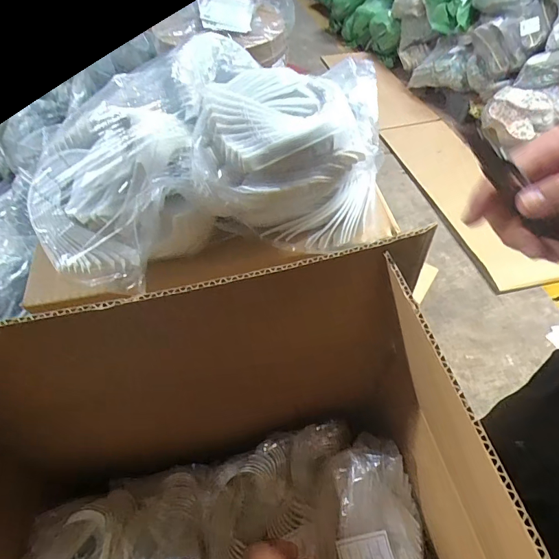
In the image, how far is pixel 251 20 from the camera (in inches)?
32.43

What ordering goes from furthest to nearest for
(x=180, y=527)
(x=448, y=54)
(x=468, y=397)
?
1. (x=448, y=54)
2. (x=468, y=397)
3. (x=180, y=527)

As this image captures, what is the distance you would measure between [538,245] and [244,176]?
0.723 feet

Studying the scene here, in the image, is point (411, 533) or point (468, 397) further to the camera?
point (468, 397)

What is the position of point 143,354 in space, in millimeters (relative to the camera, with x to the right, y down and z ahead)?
(-145, 80, 411)

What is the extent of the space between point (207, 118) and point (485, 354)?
4.243ft

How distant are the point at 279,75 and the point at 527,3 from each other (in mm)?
2291

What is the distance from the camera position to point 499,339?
1299mm

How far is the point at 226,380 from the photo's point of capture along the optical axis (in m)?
0.451

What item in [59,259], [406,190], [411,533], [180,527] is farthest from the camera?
[406,190]

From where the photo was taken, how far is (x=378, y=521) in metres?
0.397

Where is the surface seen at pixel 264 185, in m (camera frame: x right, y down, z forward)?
(-0.010, -0.067, 0.274)

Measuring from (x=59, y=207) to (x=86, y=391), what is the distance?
0.210 m

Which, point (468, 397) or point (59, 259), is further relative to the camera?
point (468, 397)

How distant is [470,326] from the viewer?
1330mm

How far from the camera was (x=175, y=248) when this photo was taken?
0.325 m

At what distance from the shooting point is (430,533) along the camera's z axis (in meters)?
0.412

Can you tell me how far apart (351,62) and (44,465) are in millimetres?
540

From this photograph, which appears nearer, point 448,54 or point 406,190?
point 406,190

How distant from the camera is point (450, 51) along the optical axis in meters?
2.229

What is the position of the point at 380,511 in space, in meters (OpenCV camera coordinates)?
(0.104, 0.241, 0.400)

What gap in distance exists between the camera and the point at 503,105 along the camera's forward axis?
6.146 ft

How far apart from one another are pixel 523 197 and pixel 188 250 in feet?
0.824
